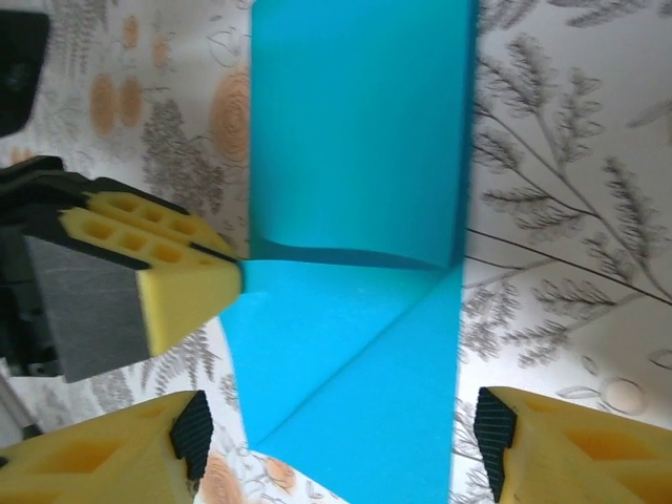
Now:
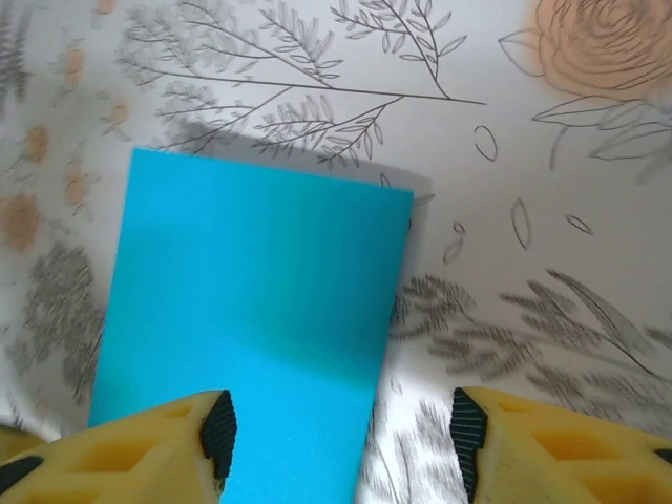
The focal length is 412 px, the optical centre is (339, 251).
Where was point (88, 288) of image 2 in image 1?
[182, 128]
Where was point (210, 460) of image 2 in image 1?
on the gripper
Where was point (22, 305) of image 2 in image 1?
[141, 166]
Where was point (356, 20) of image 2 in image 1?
out of view
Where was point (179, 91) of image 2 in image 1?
out of view
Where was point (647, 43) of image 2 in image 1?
out of view
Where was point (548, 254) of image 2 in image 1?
out of view
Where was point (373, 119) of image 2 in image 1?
out of view
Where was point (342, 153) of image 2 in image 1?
out of view
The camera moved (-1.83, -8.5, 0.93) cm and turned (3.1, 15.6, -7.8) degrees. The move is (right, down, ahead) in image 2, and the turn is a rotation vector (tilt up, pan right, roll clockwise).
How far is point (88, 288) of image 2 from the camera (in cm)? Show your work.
Match in image 1: (182, 128)
Lens distortion: small
Without the rotation = (182, 128) rotated by (-3.1, -15.6, 7.8) degrees = (60, 104)
Parallax in y = 104 - 288 = -184 px
Pixels from centre = 104 - 251 = -147 px
Depth = (focal length * move down - pixels from centre * move ahead) / parallax = (412 * (-8.5) - (-147) * 0.93) / (-184) = (-3502 - (-136.71)) / (-184) = -3365.29 / (-184) = 18.3 cm
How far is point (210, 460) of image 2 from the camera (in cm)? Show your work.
Match in image 1: it moves with the camera, so can't triangulate
Estimated depth ~ 8.2 cm
